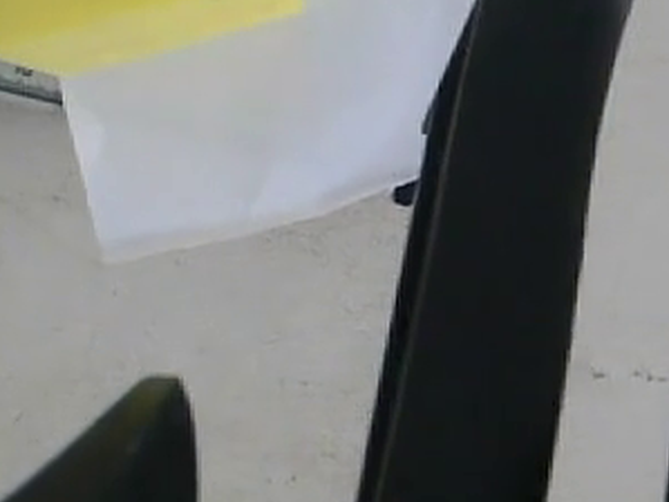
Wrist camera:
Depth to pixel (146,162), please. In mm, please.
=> Close to 276 mm.
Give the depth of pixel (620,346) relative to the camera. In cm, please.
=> That's 31.5 cm.
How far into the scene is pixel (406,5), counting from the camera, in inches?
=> Maybe 10.7 in.
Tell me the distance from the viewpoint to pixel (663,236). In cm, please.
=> Depth: 31.2 cm.
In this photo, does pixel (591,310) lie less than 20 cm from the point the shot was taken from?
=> Nope
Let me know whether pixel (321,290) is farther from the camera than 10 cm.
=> Yep
